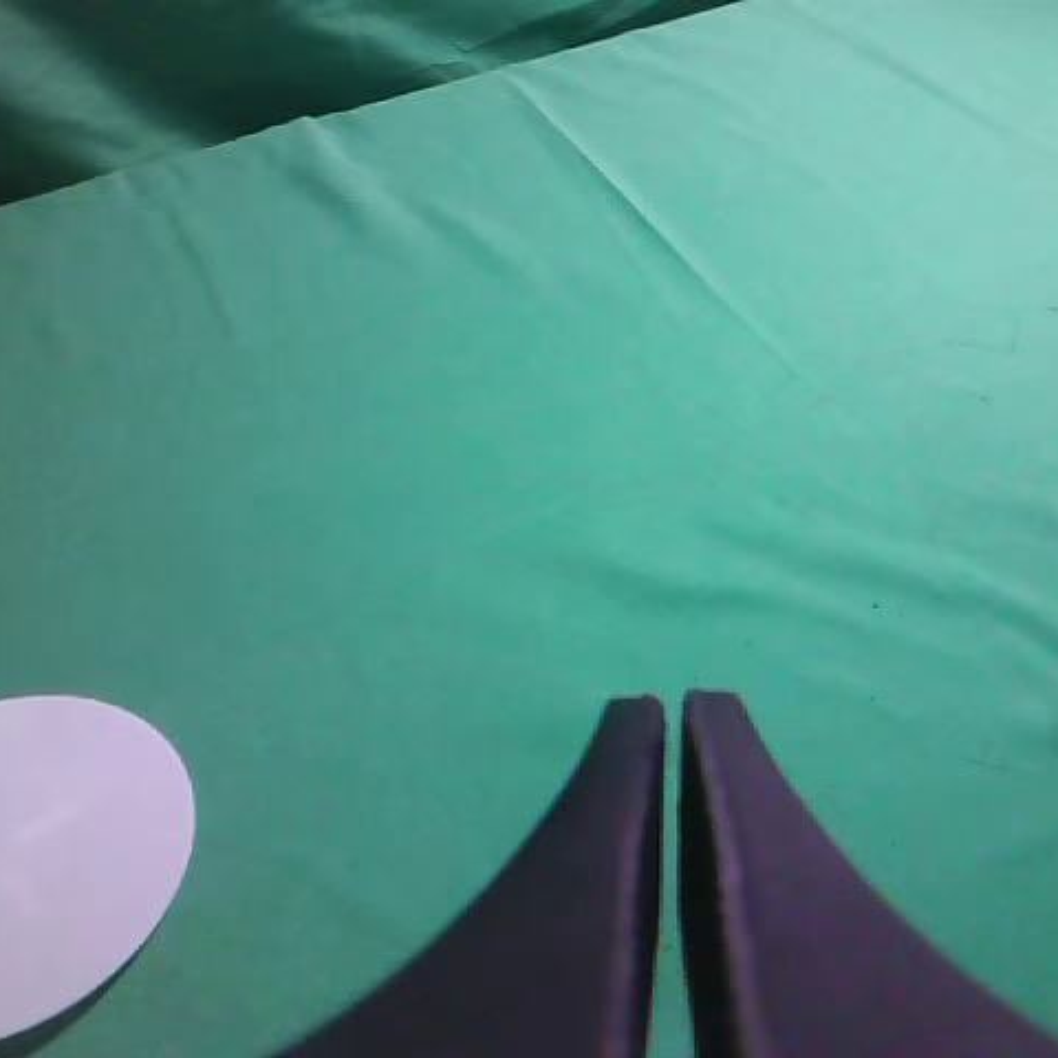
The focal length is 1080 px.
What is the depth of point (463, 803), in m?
0.367
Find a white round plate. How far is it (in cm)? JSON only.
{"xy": [73, 794], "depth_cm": 36.5}
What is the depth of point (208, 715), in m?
0.390
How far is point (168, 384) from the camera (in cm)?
50.7
